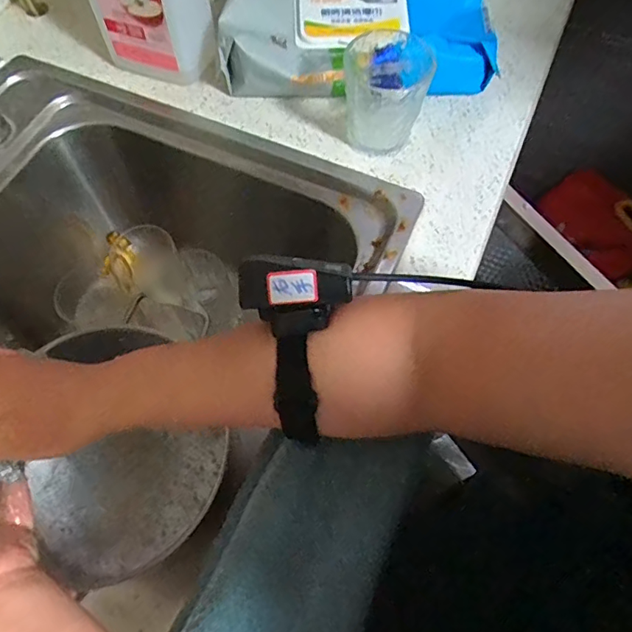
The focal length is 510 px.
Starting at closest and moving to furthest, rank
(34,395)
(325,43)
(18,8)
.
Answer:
1. (34,395)
2. (325,43)
3. (18,8)

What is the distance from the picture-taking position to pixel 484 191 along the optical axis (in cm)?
45.6

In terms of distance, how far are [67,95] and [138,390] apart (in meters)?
0.329

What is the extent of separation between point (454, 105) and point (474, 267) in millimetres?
184

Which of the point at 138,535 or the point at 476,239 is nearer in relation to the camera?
the point at 476,239

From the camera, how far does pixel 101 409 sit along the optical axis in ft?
1.056

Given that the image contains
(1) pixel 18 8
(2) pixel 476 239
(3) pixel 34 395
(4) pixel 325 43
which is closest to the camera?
(3) pixel 34 395

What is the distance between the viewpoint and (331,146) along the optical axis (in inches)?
18.71

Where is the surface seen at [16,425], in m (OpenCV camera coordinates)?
(-0.178, 0.065, 0.302)

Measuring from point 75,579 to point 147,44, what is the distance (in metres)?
0.505

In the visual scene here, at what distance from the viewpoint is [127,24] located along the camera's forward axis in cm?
46.0

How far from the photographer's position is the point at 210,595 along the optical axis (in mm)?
315

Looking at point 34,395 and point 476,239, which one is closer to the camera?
point 34,395

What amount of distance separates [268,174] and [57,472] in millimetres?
370

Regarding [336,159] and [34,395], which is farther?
[336,159]

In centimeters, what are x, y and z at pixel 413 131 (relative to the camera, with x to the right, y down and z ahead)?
(9.2, -17.3, 47.7)

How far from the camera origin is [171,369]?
33.1 centimetres

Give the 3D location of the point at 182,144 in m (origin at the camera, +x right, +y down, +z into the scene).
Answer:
(-0.128, -0.165, 0.488)

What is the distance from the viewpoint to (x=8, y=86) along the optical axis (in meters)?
0.490

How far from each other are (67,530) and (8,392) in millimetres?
266

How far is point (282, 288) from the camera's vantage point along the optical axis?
0.305 meters

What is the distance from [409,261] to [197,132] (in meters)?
0.241

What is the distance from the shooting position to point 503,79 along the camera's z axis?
509 mm
